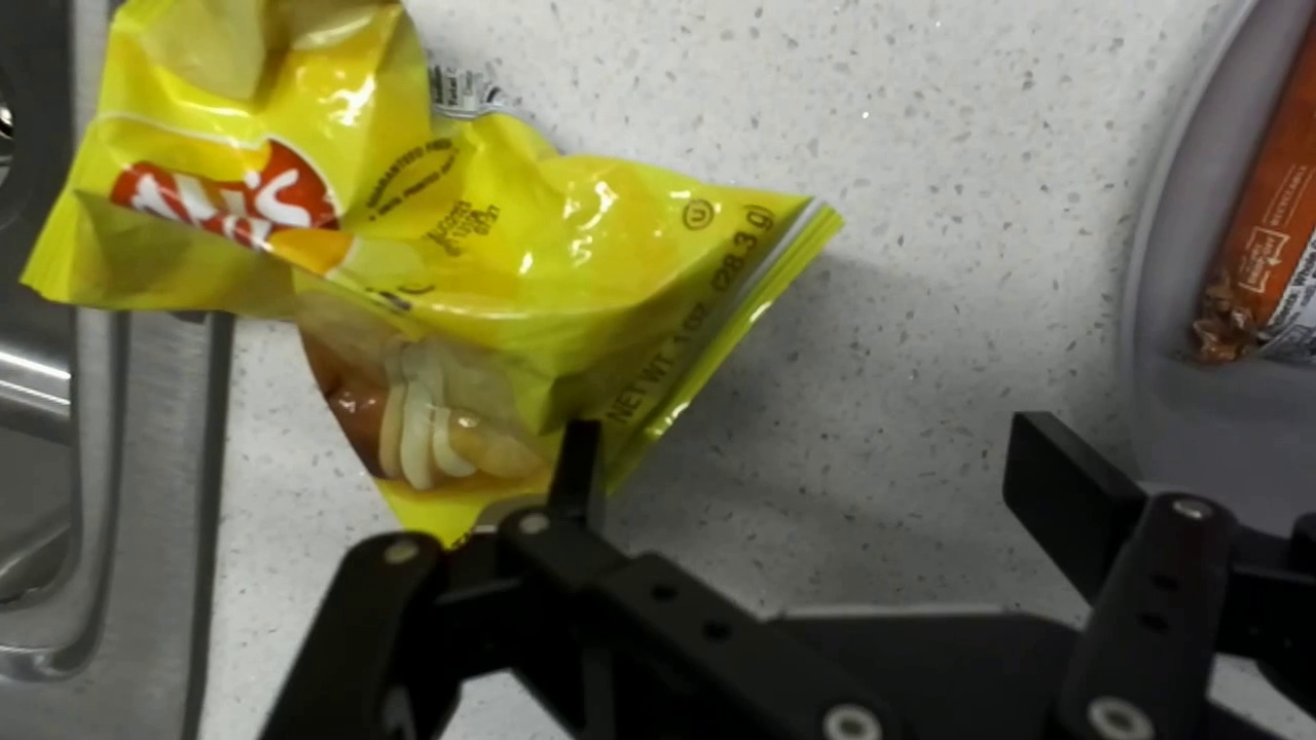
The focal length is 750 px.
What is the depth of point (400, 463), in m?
0.17
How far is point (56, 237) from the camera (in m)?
0.17
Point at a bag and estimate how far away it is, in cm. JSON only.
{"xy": [494, 246], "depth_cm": 15.6}
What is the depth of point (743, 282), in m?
0.15
